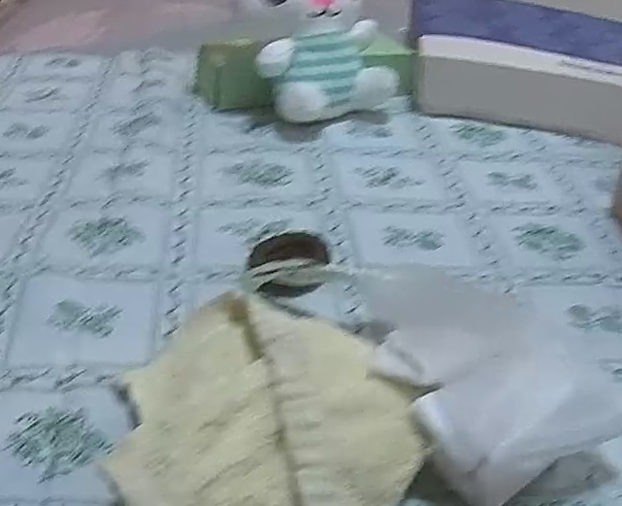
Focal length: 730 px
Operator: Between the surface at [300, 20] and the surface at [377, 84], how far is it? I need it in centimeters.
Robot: 9.1cm
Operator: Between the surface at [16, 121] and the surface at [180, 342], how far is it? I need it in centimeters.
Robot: 35.8cm
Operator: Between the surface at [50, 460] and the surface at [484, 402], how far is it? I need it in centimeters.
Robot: 19.1cm
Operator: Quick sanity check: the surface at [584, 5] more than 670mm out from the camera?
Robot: yes
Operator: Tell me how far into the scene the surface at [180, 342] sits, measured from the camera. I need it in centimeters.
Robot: 34.6cm
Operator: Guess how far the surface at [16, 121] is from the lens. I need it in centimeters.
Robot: 59.9cm
